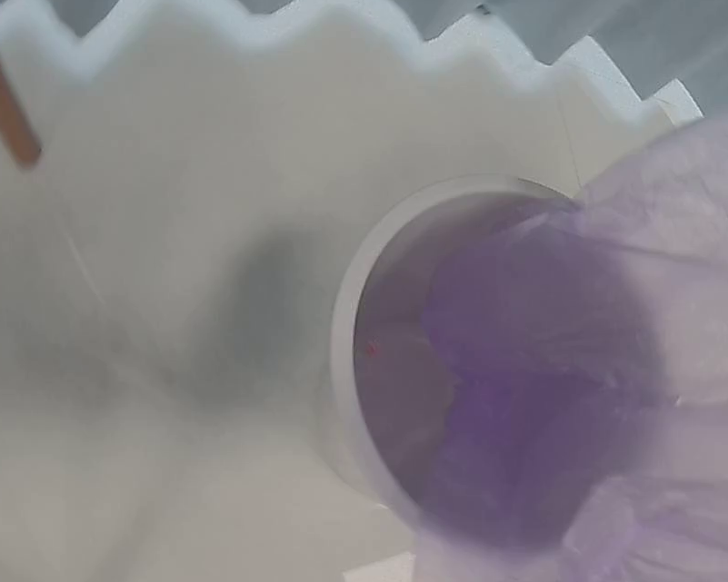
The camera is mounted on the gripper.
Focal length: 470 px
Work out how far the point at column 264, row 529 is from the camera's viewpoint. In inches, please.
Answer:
It's 15 in away.
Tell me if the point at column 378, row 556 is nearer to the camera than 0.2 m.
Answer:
no
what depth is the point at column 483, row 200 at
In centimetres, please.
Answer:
It's about 29 cm away.
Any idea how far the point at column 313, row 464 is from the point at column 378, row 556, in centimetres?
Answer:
My estimate is 11 cm.
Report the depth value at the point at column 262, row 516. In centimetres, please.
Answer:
The camera is 40 cm from the point at column 262, row 516.
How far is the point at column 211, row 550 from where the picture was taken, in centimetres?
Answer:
38 cm.
